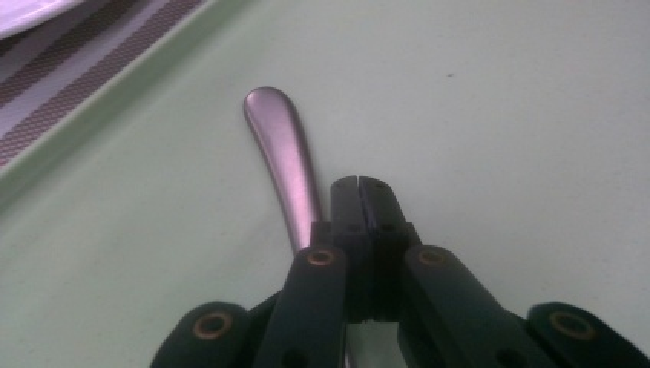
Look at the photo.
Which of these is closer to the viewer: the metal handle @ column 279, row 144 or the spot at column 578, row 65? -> The metal handle @ column 279, row 144.
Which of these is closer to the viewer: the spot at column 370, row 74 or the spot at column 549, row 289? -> The spot at column 549, row 289.
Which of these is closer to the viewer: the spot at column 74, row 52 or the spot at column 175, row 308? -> The spot at column 175, row 308.
